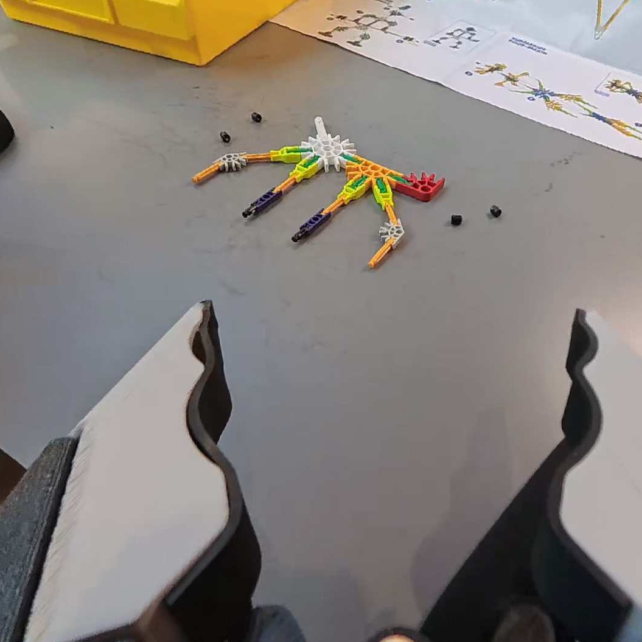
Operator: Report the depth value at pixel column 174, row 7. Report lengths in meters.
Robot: 0.390 meters
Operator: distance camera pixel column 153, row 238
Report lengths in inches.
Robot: 11.6 inches
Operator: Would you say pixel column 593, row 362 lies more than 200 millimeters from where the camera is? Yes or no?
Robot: no
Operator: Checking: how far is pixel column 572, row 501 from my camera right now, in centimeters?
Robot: 6.8 centimeters
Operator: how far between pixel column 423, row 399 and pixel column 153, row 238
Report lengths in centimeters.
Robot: 17.7 centimeters
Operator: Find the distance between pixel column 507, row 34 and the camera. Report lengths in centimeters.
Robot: 48.9 centimeters
